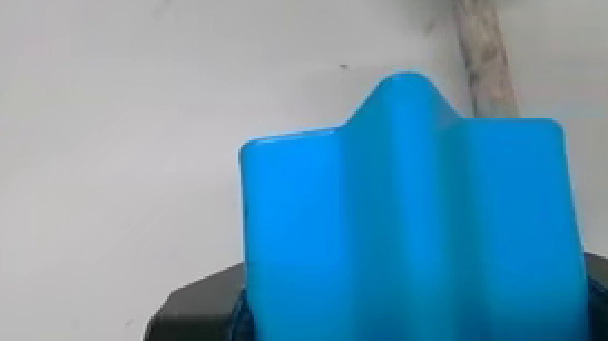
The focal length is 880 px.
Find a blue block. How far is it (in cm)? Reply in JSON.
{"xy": [417, 281], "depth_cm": 7.1}
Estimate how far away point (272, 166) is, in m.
0.082
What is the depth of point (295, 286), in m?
0.078
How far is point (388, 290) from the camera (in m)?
0.073
